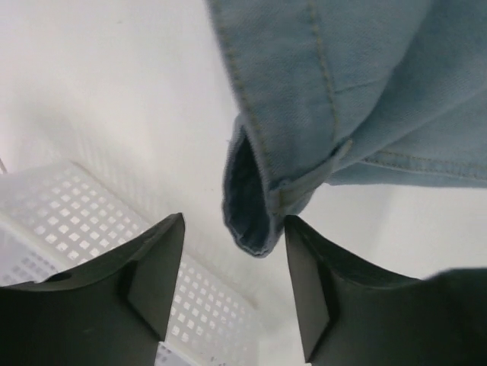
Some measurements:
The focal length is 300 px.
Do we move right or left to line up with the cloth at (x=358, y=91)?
right
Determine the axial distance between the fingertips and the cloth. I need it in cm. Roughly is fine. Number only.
5
